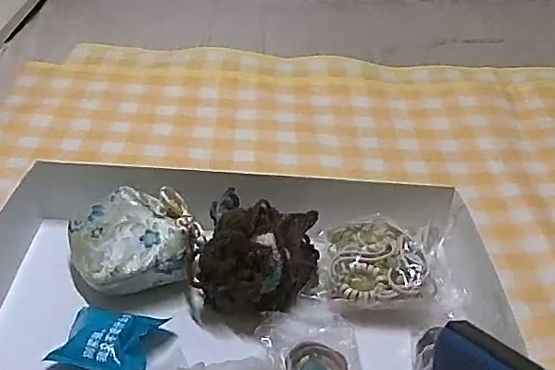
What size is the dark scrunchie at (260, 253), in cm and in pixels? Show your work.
True size ≈ 7.9 cm
Opposite edges: (240, 320), (270, 203)
Apparent size = √((270 − 240)² + (320 − 203)²) = 121 px
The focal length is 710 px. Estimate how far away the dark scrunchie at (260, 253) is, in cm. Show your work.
Depth = focal length × true size / apparent size = 710 × 7.9 / 121 = 46.4 cm
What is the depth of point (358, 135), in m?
0.664
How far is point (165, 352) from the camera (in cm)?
41.1
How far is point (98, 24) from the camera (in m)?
0.908
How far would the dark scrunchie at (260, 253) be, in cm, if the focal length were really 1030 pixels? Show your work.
Depth = focal length × true size / apparent size = 1030 × 7.9 / 121 = 67.2 cm
